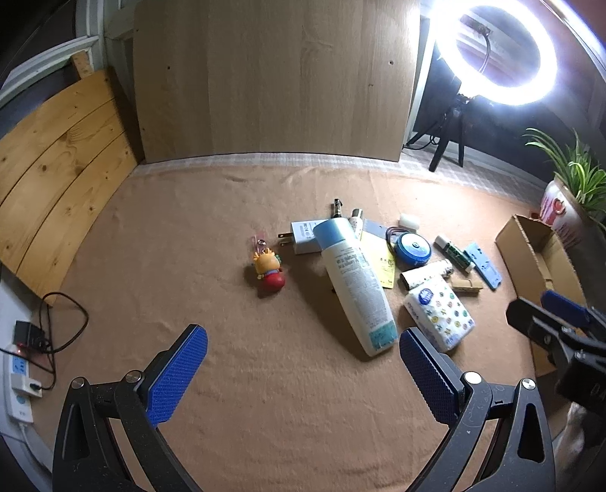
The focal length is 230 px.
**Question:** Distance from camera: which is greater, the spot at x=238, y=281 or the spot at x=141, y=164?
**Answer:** spot at x=141, y=164

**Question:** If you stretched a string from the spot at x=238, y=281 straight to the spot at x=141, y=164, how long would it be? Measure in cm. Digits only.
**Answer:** 41.9

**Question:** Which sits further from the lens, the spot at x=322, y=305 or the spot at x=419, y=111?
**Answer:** spot at x=419, y=111

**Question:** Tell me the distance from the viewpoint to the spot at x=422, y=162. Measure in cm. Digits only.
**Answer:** 44.7

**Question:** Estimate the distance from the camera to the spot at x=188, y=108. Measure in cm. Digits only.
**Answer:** 34.5

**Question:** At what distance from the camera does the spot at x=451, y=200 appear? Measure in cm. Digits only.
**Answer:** 36.4

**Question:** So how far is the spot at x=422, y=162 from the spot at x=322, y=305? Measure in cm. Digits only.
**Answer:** 42.0

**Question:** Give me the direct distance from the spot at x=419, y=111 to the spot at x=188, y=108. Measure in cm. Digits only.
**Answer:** 52.7

